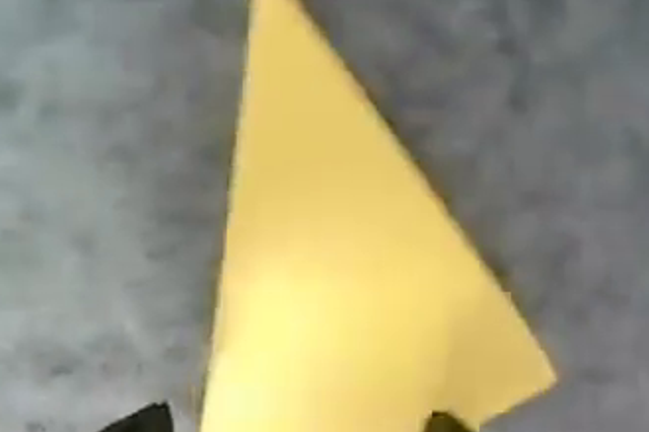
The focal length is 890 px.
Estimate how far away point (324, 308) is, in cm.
13.2
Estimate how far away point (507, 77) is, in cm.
11.4
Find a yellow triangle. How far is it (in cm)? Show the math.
Position in the image: (365, 320)
Edge pixels: (222, 269), (512, 305)
Span in the image = √((512 - 222)² + (305 - 269)²) = 292 px
Physical span ≈ 4.2 cm
Distance from the camera = focal length × physical span / span in the image = 890 × 4.2 / 292 = 12.8 cm
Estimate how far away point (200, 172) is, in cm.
12.2
